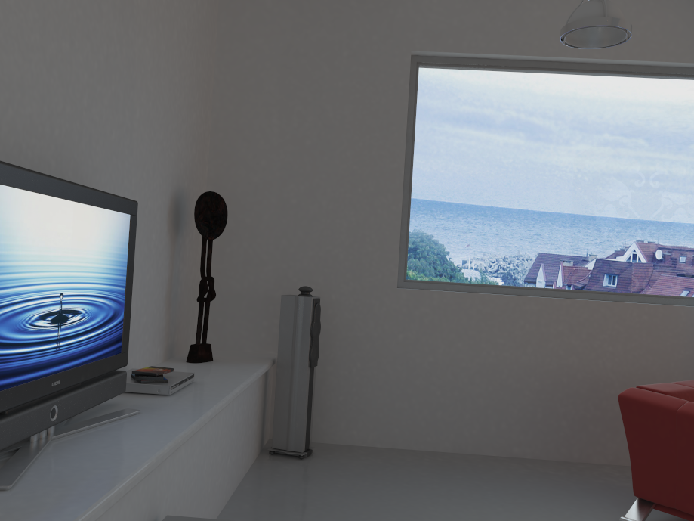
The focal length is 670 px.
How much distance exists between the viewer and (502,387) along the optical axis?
500 cm

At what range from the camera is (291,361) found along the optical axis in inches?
183

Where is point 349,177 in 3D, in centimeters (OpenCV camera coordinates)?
(2, -63, 508)

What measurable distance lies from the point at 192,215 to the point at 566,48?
3036 mm

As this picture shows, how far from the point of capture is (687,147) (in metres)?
5.10

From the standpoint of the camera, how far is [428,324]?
16.5ft

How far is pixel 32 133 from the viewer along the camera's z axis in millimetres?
2560

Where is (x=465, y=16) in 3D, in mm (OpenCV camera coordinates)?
(895, -1842, 5062)

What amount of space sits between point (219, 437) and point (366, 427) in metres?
1.87

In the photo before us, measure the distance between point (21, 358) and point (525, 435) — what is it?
3.85m

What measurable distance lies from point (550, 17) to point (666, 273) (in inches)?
83.5

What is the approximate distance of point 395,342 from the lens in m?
5.05

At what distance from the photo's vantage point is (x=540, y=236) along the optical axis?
5136 millimetres

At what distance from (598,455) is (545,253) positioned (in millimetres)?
1540

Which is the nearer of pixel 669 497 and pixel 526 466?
pixel 669 497

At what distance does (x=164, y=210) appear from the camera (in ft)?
13.7

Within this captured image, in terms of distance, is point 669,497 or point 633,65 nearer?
point 669,497

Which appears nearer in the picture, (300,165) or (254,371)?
(254,371)

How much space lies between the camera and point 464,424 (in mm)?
5009

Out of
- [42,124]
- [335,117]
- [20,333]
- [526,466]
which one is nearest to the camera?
[20,333]

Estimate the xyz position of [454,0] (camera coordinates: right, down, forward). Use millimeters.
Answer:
(817, -1965, 5071)

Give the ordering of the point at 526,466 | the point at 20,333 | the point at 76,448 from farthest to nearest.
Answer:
the point at 526,466 → the point at 76,448 → the point at 20,333

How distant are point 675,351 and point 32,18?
4.62 meters
